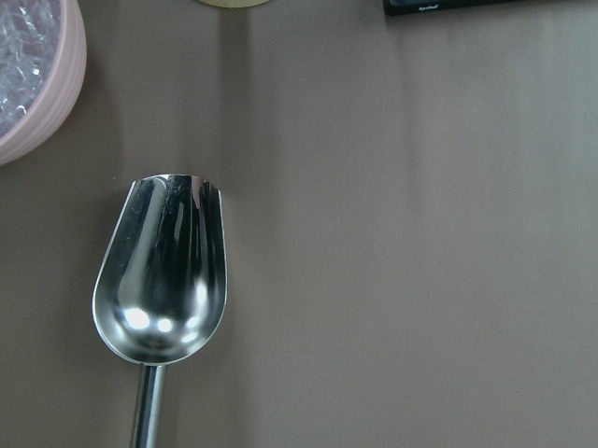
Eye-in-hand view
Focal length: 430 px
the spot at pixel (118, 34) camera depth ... 36.5 cm.
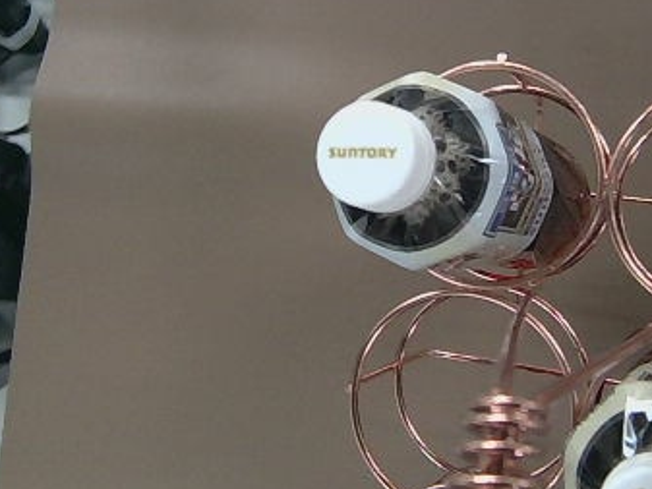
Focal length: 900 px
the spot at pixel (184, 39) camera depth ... 58.2 cm.
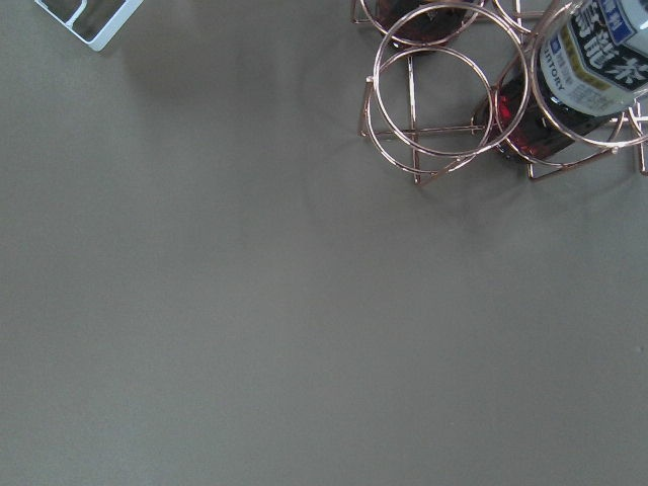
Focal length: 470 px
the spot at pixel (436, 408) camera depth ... 36.5 cm.
